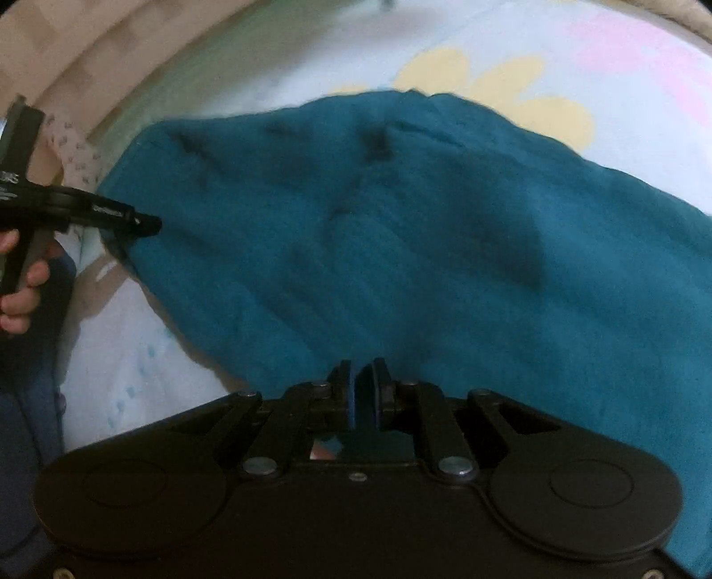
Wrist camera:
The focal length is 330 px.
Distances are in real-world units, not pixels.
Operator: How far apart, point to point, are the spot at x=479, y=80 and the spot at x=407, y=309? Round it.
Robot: 18 cm.
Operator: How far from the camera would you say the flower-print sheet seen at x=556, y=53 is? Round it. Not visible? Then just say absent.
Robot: 19 cm.
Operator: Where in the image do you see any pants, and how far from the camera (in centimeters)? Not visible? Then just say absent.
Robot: x=400, y=245, 14 cm
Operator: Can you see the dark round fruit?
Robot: Nope.
